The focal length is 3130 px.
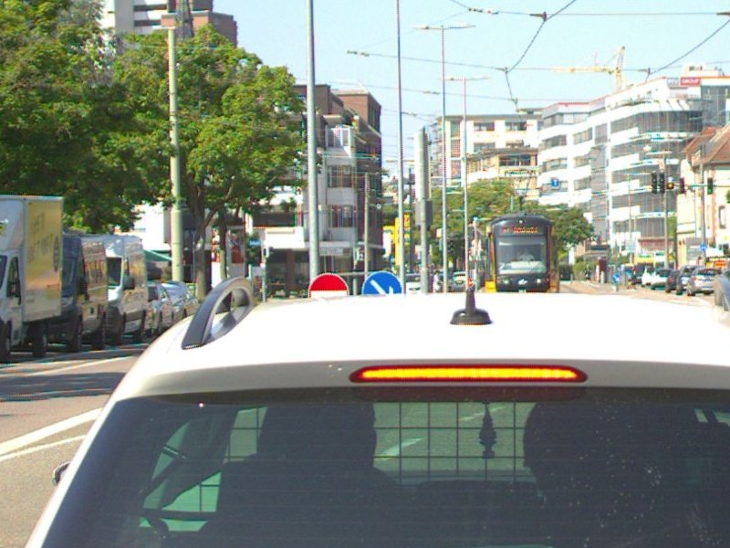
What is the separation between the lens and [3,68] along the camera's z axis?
66.6m

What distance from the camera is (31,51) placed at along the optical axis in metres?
66.8

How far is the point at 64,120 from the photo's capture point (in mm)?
67333

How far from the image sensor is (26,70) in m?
64.6

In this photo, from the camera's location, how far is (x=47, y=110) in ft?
219

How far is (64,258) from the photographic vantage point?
6089 cm

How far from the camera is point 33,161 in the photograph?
2943 inches
